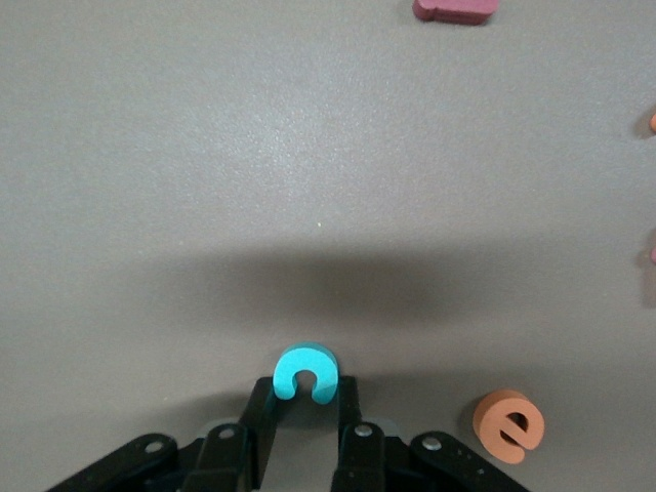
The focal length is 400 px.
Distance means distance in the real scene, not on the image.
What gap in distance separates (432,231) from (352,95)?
0.191ft

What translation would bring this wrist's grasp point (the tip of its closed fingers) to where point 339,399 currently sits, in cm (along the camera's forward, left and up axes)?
(-2.3, -1.3, 0.9)

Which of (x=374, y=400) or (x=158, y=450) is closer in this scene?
(x=158, y=450)

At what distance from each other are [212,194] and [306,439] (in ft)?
0.33

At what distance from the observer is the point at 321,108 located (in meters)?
0.14

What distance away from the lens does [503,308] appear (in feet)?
0.50

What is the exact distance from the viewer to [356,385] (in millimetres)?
155

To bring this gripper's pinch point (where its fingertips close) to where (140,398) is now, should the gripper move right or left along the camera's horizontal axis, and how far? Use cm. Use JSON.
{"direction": "left", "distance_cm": 6.4}

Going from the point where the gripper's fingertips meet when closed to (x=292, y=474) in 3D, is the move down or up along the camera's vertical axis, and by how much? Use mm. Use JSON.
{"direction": "down", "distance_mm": 27}

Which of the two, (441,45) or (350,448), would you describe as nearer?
(350,448)

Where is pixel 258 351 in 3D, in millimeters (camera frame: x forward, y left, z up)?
(153, 28, -39)

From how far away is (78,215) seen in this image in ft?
0.48

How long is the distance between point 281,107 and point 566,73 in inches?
4.19

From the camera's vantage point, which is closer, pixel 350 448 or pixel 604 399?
pixel 350 448

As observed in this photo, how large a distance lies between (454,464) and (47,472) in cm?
15.6

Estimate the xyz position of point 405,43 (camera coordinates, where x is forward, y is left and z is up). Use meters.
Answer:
(0.144, -0.027, 0.076)

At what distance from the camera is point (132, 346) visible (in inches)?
5.96

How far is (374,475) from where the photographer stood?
0.09m

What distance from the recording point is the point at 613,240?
0.15 metres

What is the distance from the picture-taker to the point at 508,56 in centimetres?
14.5

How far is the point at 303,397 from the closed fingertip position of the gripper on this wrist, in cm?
1.1

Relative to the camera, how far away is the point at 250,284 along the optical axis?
150 millimetres

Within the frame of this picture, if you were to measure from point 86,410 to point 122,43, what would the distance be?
5.47 inches

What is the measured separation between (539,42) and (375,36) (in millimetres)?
61

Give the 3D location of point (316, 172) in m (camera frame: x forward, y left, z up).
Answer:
(0.147, 0.006, 0.029)
